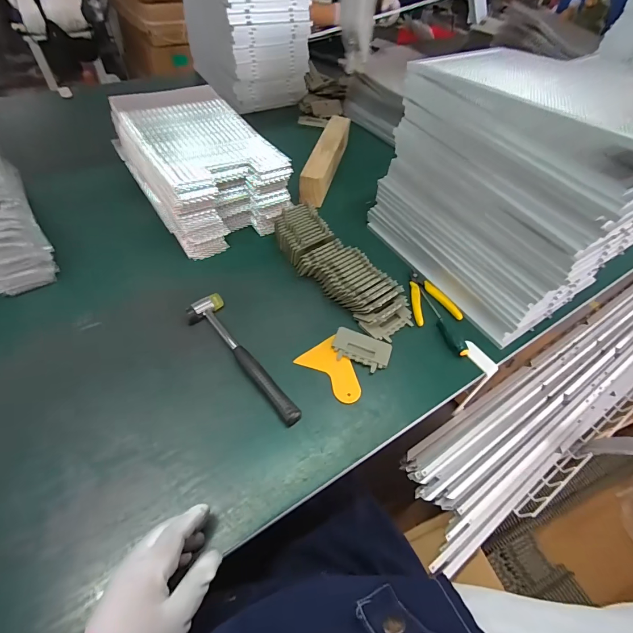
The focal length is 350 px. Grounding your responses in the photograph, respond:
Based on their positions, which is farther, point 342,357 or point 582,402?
point 582,402

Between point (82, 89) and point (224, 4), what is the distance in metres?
0.513

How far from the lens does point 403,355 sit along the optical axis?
0.532 m

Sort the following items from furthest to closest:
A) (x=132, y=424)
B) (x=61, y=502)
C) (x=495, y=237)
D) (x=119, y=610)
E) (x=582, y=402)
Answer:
(x=582, y=402), (x=495, y=237), (x=132, y=424), (x=61, y=502), (x=119, y=610)

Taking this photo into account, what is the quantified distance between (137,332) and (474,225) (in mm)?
538

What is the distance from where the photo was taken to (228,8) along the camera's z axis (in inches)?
30.47

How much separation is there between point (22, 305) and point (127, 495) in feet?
1.173

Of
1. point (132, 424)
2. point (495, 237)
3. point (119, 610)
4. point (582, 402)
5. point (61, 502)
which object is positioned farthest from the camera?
point (582, 402)

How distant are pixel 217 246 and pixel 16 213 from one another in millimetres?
277

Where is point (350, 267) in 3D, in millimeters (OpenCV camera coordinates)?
(56, -80, 578)

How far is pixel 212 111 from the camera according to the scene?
2.296ft

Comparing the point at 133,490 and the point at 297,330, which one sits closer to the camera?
the point at 133,490

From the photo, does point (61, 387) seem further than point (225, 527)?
Yes

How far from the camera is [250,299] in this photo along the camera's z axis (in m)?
0.592

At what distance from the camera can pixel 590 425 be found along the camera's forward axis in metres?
0.679

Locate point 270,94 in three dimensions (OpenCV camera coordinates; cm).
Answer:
(-12.3, -59.3, 94.1)

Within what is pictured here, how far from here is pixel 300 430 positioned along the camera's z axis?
0.451 meters

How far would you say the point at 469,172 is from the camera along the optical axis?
0.512 meters

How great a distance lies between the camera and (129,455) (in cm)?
41.6

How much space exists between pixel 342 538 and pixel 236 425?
0.684 ft

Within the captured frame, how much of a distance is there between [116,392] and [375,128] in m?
0.915

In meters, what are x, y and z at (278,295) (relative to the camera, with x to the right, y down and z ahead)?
(-0.066, -0.037, 0.605)

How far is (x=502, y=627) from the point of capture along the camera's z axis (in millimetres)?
201
